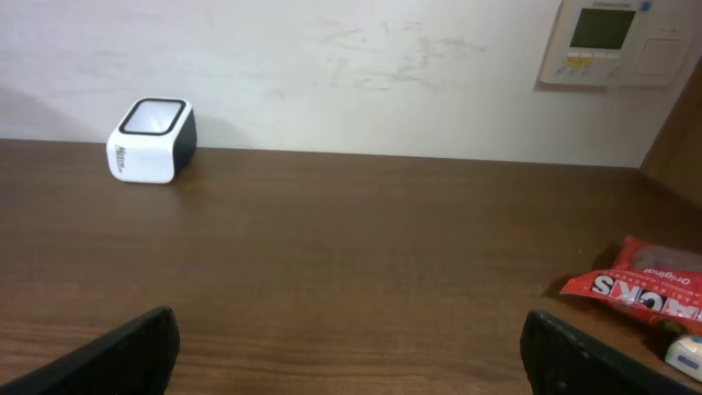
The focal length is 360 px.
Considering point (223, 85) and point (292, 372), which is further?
point (223, 85)

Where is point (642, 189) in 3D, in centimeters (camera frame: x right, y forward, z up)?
(49.0, 58.6, 1.1)

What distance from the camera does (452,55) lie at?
1.854 feet

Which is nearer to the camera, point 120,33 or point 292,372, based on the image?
point 292,372

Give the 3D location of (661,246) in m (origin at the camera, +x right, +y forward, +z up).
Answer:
(0.395, 0.443, -0.063)

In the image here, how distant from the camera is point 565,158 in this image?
0.657m

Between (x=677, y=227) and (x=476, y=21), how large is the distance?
406 millimetres

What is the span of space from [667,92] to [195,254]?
774 millimetres

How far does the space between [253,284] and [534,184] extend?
46.7cm

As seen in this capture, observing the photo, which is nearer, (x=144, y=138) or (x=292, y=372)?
(x=292, y=372)

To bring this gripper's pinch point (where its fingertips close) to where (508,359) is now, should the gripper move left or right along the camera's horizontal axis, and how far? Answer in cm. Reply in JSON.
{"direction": "right", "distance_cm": 13.0}

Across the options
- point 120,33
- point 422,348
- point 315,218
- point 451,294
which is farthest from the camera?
point 120,33

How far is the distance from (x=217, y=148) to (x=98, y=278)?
328 millimetres

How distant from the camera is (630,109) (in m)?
0.611

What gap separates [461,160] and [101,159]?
23.58 inches

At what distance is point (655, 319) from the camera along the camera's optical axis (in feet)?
1.028

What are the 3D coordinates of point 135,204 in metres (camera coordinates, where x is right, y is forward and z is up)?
(-0.272, 0.453, -0.011)

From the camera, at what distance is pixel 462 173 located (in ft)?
1.945

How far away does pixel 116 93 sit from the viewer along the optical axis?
0.580 meters

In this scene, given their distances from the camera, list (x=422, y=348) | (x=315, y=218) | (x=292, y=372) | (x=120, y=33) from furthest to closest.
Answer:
(x=120, y=33) → (x=315, y=218) → (x=422, y=348) → (x=292, y=372)

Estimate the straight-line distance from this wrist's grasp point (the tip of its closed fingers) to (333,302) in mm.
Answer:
242

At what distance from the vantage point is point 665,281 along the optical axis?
1.064 ft

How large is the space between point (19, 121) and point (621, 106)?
103.1cm

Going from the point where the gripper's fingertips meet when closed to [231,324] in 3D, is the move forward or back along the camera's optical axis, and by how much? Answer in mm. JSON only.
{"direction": "forward", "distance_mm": 206}

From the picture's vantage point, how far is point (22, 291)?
1.045 ft

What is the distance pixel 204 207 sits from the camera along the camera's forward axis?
1.492ft

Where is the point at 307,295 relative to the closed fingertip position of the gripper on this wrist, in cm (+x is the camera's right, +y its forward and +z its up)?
(-3.7, 23.9, -5.8)
